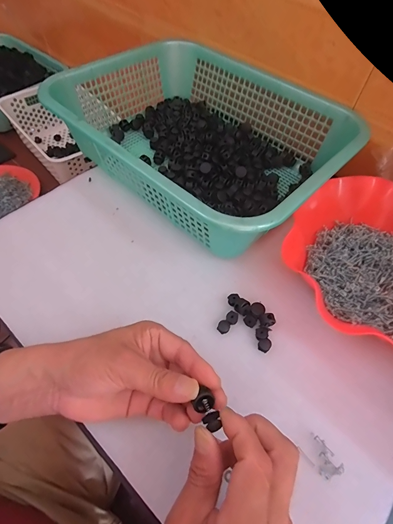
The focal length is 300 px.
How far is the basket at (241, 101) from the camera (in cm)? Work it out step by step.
Endpoints: (70, 69), (279, 226)
Actual span ≈ 38.2 cm
Span in pixels = sqrt((279 - 70)^2 + (226 - 69)^2) = 261 px
Depth = focal length * actual span / span in pixels = 300 * 38.2 / 261 = 43.9 cm
